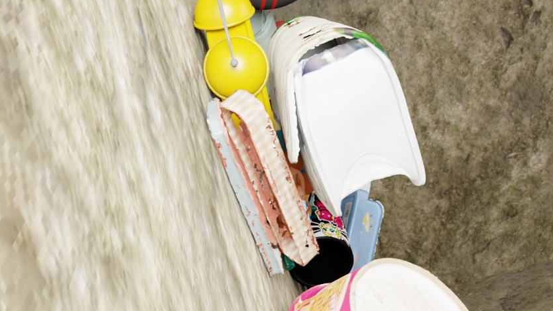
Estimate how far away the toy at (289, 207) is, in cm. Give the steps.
Edges: (273, 155), (305, 264)
Physical span ≈ 12.5 cm
Span in the image = √((305 - 273)² + (264 - 155)²) = 114 px
Focal length ≈ 600 px
Depth = focal length · physical span / span in the image = 600 · 12.5 / 114 = 65.8 cm
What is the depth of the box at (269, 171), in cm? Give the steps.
Edges: (229, 95), (301, 265)
Physical span ≈ 15.1 cm
Span in the image = √((301 - 229)² + (265 - 95)²) = 185 px
Depth = focal length · physical span / span in the image = 600 · 15.1 / 185 = 49.0 cm
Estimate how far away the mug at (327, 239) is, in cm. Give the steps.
Edges: (320, 200), (299, 283)
Physical span ≈ 11.3 cm
Span in the image = √((320 - 299)² + (283 - 200)²) = 86 px
Depth = focal length · physical span / span in the image = 600 · 11.3 / 86 = 78.8 cm
